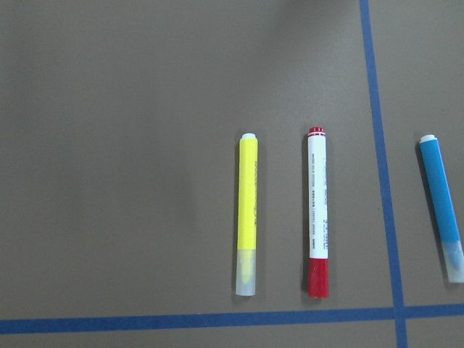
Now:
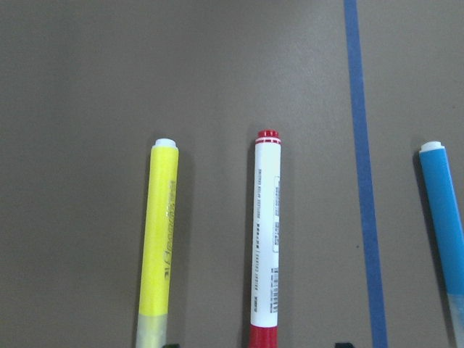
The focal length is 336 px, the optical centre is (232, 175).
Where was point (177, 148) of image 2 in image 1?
[256, 140]
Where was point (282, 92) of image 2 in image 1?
[323, 101]
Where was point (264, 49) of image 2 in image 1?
[309, 71]
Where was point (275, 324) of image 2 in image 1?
[326, 257]
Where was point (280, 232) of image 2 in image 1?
[327, 196]
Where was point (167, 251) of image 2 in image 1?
[255, 208]
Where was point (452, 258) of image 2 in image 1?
[444, 215]
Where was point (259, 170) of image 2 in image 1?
[312, 154]
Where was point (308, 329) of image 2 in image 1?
[347, 263]
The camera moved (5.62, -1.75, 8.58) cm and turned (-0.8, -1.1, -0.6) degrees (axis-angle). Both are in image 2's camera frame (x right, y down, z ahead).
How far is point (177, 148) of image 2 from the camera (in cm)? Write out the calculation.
In image 1: (256, 140)
Lens distortion: small
Without the rotation = (256, 140) rotated by (0.8, 1.1, 0.6) degrees = (263, 135)
Parallax in x = 263 - 177 = 86 px
Pixels from centre = 263 - 232 = 31 px
Depth = (focal length * move right - pixels from centre * move ahead) / parallax = (336 * 5.62 - 31 * 8.58) / 86 = (1888.32 - 265.98) / 86 = 1622.34 / 86 = 18.9 cm
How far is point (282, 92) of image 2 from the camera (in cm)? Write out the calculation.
In image 1: (323, 101)
Lens distortion: small
Without the rotation = (323, 101) rotated by (0.8, 1.1, 0.6) degrees = (331, 97)
Parallax in x = 331 - 282 = 49 px
Pixels from centre = 331 - 232 = 99 px
Depth = (focal length * move right - pixels from centre * move ahead) / parallax = (336 * 5.62 - 99 * 8.58) / 49 = (1888.32 - 849.42) / 49 = 1038.9 / 49 = 21.2 cm
